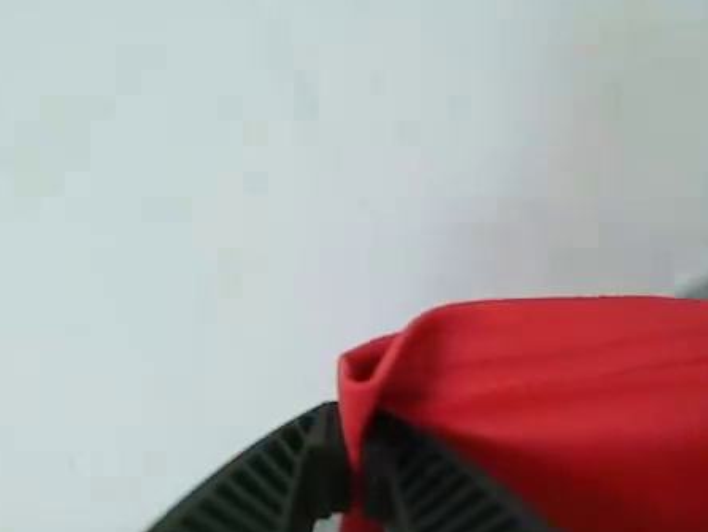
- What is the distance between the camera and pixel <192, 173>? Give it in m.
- Somewhere near 0.251 m.
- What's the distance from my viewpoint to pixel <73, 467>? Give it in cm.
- Looks like 31.2 cm.
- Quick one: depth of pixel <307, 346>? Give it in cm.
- It's roughly 29.1 cm from the lens.
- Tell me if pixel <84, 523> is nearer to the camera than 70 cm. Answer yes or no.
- Yes
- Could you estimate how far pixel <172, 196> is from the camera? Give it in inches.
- Around 10.0 in.
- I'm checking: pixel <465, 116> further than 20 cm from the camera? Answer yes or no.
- Yes
